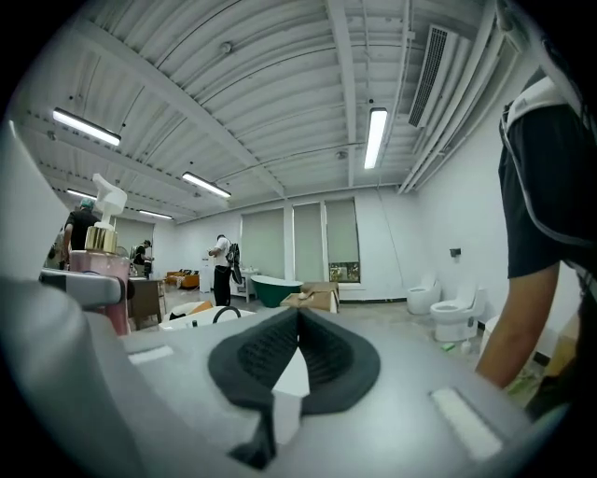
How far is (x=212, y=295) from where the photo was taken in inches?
152.41

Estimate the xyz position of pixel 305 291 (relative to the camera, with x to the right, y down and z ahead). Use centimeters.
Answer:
(13.5, 103.7, 262.5)

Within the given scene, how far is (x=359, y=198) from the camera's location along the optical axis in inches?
133.73

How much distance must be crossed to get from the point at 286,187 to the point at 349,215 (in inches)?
71.80

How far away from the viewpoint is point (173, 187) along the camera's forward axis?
2.620 meters

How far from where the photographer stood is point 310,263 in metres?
3.693

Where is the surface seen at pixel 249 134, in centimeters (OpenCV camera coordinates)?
(-76.4, -161.6, 184.1)

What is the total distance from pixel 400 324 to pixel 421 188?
116.69 inches

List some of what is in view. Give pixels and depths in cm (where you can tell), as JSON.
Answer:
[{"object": "bottle", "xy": [101, 244]}, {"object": "tub", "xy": [198, 316], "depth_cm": 117.3}]

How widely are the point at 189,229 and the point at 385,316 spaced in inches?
294.49

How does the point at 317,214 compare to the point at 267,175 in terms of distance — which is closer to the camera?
the point at 267,175

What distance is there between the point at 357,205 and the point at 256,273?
10.820 ft

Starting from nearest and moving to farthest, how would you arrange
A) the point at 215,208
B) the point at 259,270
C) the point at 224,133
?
1. the point at 224,133
2. the point at 259,270
3. the point at 215,208

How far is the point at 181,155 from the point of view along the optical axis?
193.9 centimetres

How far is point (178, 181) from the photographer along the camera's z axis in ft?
8.730

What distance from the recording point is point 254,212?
14.384ft

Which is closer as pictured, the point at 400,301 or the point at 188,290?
the point at 400,301

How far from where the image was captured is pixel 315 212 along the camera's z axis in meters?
3.830
